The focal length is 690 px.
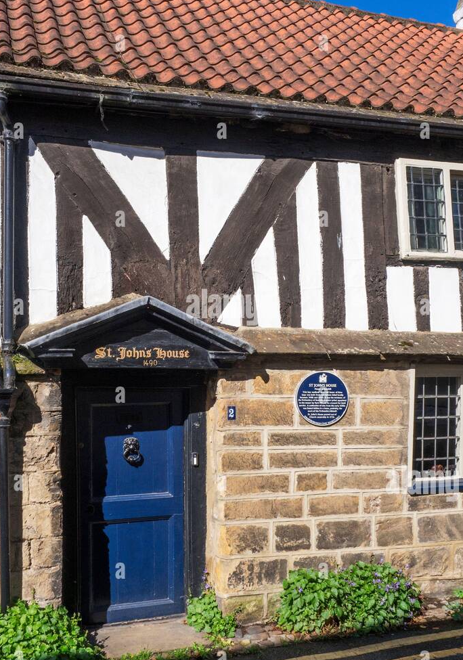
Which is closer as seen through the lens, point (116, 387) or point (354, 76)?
point (116, 387)

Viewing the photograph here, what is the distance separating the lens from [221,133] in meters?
6.83

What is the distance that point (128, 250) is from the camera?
6.47 m

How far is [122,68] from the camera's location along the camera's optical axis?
6.53 meters

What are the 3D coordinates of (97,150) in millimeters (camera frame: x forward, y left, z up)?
(6438, 1258, 1678)

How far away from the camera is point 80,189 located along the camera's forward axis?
636 cm

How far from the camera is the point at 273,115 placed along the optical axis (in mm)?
6741

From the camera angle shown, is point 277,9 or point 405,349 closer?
point 405,349

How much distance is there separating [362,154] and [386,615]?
4.58 m

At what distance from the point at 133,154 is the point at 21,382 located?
2392 mm

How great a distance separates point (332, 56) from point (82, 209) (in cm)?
411

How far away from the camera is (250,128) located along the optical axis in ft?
22.8

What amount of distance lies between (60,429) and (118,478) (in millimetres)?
814

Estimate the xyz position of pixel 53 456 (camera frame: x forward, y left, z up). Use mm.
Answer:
(5967, 1552, -1105)

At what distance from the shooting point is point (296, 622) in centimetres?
627

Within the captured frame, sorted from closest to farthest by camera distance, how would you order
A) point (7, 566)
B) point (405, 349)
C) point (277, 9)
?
point (7, 566)
point (405, 349)
point (277, 9)

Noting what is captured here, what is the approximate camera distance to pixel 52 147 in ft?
20.7

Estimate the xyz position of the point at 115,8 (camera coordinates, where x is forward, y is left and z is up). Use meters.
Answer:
(8.25, 1.39, 3.84)

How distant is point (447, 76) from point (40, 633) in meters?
7.76

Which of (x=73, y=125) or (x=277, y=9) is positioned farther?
(x=277, y=9)

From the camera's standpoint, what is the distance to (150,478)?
6.57m

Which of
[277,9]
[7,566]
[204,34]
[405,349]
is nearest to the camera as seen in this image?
[7,566]

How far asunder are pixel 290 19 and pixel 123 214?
488cm
